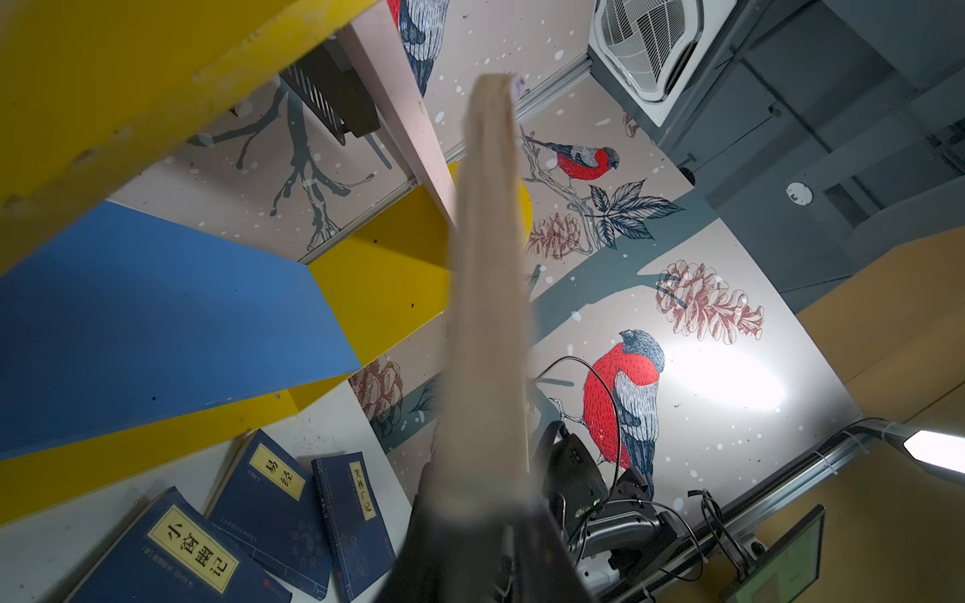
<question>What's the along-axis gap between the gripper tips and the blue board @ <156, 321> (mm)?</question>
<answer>189 mm</answer>
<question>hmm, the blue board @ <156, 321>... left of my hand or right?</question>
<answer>left</answer>
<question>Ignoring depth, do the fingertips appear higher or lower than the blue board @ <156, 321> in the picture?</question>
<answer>lower</answer>
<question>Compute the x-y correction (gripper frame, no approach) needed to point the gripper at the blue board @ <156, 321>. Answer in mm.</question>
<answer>272 mm left, 60 mm down</answer>
